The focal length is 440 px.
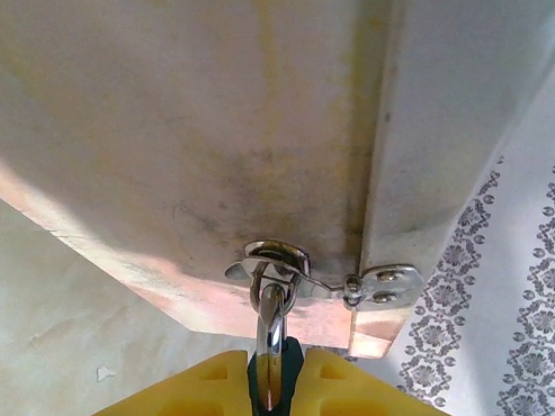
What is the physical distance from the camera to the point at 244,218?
0.074 m

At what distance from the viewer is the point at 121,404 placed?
0.225 ft

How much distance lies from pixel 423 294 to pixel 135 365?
1.684 feet

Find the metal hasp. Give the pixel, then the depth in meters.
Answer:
(297, 267), 0.083 meters

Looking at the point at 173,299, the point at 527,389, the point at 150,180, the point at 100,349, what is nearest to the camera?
the point at 150,180

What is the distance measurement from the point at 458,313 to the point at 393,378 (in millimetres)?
134

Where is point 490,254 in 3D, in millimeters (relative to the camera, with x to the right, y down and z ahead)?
(302, 66, 631)

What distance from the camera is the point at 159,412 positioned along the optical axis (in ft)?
0.220

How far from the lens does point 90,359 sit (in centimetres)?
18.3

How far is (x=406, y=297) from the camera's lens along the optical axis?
0.097 m

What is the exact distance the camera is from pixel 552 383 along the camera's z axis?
0.598 meters

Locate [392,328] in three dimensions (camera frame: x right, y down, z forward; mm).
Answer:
(32, 34, 123)

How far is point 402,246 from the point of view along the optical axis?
0.075 meters

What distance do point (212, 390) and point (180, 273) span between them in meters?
0.042

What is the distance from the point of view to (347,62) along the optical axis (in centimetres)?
4.3

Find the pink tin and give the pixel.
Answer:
[196,111]

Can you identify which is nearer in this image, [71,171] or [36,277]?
[71,171]

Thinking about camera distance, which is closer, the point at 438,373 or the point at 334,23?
the point at 334,23

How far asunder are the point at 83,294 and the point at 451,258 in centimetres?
57.6
